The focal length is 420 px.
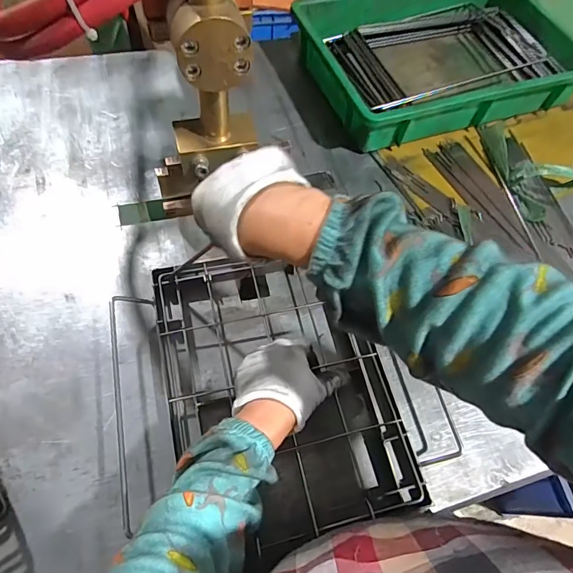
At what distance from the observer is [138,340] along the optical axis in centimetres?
48.7

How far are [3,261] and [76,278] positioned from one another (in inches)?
3.65

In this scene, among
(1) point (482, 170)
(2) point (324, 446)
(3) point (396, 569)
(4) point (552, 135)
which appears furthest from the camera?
(4) point (552, 135)

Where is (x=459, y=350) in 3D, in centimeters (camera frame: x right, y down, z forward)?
(10.4, 3.9, 25.2)

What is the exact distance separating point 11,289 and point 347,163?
477 mm

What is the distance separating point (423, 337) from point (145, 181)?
47.5cm

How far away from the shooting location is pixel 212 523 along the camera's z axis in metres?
0.308

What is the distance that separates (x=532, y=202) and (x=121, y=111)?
0.622m

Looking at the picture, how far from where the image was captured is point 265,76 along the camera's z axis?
73.0cm

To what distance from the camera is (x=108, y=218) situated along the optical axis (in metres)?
0.568

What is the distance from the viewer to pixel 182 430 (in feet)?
1.434

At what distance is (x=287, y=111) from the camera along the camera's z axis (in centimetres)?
69.5

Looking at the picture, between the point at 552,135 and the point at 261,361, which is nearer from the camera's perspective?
the point at 261,361

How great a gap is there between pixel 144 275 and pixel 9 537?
11.56 inches

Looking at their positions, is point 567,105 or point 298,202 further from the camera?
point 567,105

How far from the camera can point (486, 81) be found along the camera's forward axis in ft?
2.458

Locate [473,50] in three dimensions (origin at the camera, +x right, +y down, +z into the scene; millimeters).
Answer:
(342, -430, 791)

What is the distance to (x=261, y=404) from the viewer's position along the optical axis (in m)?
0.377

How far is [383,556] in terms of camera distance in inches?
10.71

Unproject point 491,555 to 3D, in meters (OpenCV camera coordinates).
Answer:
(0.115, 0.151, 0.229)

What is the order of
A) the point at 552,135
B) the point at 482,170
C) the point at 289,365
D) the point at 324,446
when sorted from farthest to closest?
the point at 552,135, the point at 482,170, the point at 324,446, the point at 289,365

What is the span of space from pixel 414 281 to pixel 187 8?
0.303 meters

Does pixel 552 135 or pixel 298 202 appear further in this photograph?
pixel 552 135
